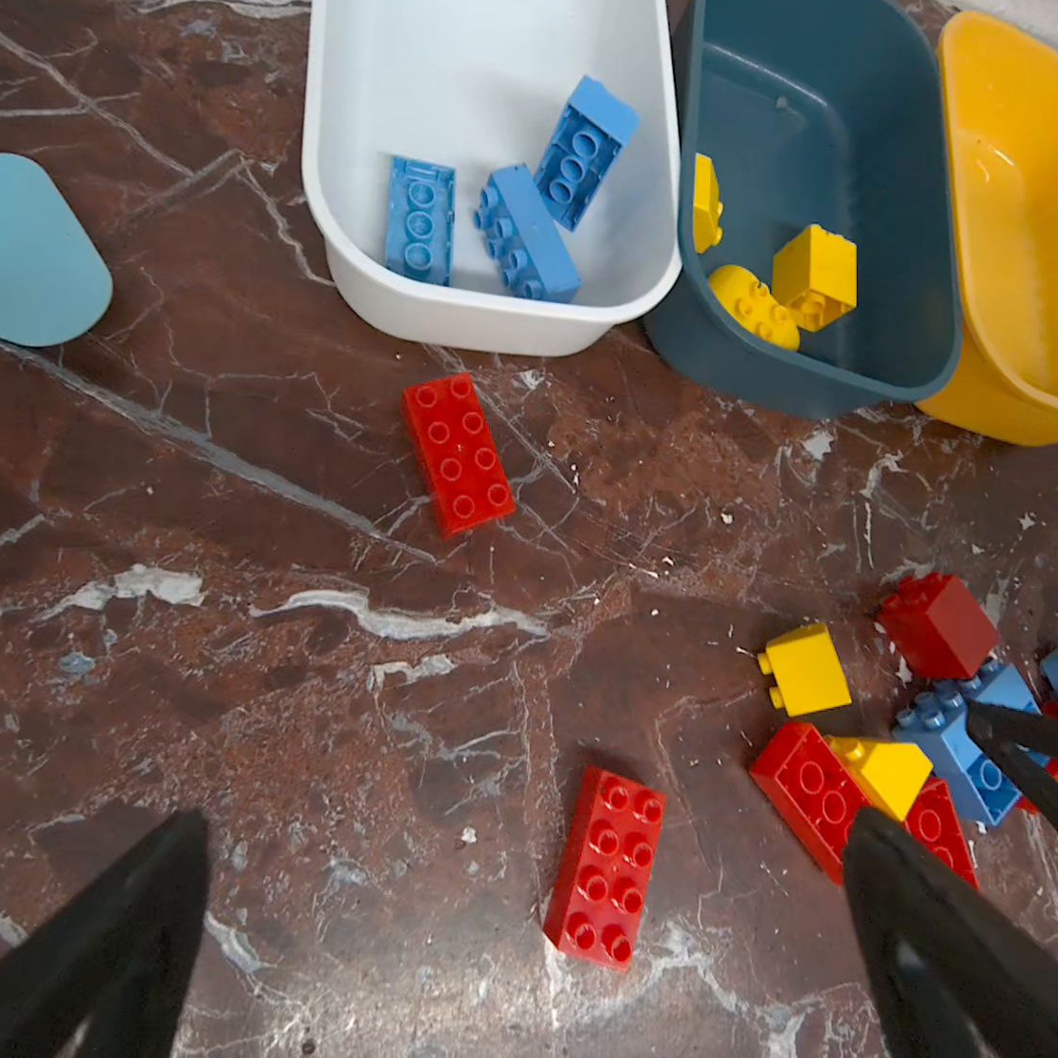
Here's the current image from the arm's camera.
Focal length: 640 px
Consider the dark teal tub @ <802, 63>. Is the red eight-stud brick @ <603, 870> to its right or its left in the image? left
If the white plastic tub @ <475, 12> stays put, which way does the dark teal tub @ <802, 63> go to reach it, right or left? left
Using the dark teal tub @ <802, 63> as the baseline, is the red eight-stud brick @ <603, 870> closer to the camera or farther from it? closer
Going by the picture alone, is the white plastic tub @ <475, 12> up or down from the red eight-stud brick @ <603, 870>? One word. up
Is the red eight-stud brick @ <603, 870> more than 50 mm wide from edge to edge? No.
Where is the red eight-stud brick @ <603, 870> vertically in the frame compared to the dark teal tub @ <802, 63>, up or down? down
